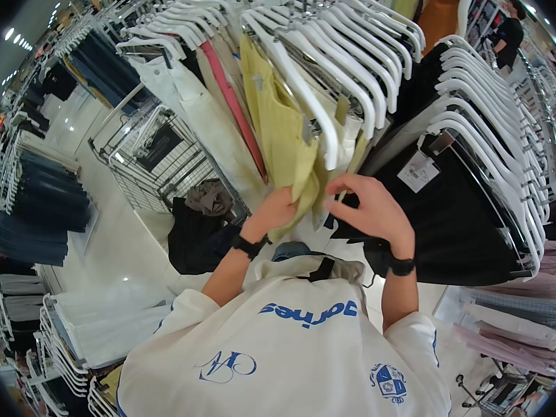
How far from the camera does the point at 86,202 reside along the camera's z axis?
1401 millimetres

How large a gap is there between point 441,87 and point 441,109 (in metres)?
0.042

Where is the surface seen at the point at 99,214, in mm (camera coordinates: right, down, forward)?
(-1833, 66, 1626)

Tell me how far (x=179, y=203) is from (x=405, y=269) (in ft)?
3.464

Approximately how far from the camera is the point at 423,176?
1.078ft

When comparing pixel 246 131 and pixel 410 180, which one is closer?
pixel 410 180

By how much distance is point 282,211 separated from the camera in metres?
0.430

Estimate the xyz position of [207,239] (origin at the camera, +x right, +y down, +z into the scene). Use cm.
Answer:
(-26.9, 11.7, 78.1)

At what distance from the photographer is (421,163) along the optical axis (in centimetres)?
31.1

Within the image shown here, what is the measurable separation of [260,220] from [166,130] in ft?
2.694

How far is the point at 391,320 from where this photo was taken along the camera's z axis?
1.097 feet

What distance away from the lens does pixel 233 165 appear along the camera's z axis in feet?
2.481

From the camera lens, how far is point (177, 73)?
337mm

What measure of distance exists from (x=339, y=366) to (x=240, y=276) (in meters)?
0.258

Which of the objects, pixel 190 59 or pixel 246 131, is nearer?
pixel 190 59

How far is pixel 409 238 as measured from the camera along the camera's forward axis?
11.04 inches

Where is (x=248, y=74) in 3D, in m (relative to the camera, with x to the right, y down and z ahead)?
(-0.068, -0.309, 0.424)

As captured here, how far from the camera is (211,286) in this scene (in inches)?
14.96

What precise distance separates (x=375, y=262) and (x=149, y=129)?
1029 mm

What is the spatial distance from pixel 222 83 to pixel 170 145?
0.672 metres
